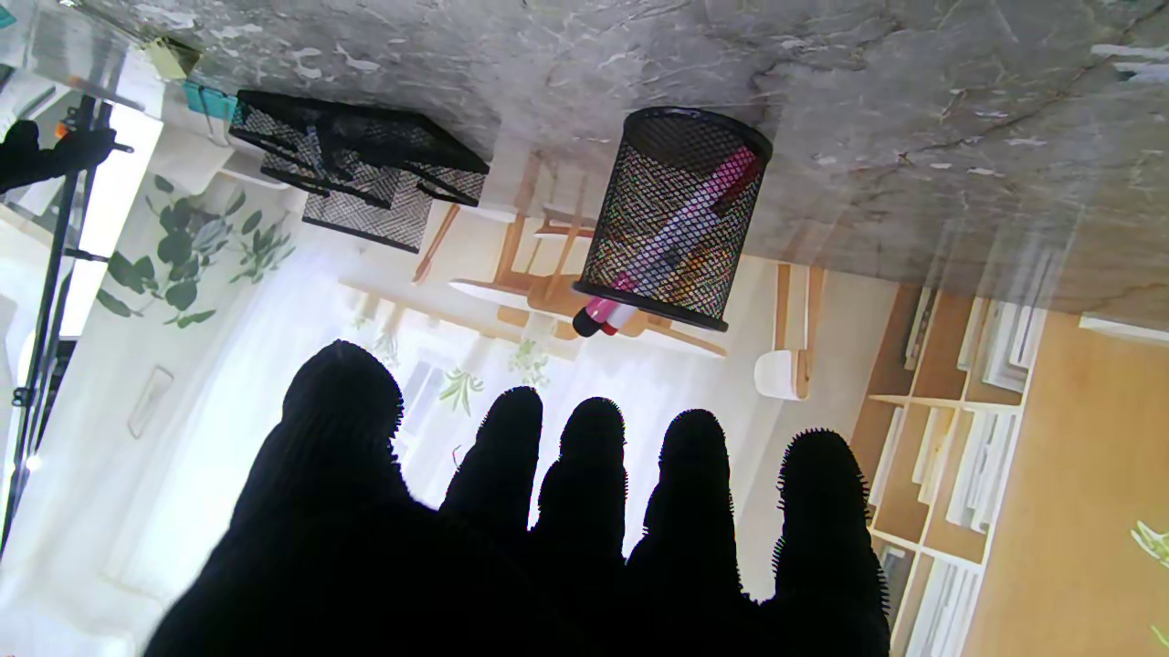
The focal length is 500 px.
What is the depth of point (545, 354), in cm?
61.0
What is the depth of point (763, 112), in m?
0.22
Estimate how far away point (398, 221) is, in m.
0.45
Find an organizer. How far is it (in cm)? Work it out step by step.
Position in the image: (691, 156)
Endpoints: (607, 190), (746, 231)
Apparent span = √((746 - 607)² + (231 - 190)²) = 145 px
Actual span ≈ 7.8 cm
Distance = focal length · actual span / apparent span = 500 · 7.8 / 145 = 26.9 cm
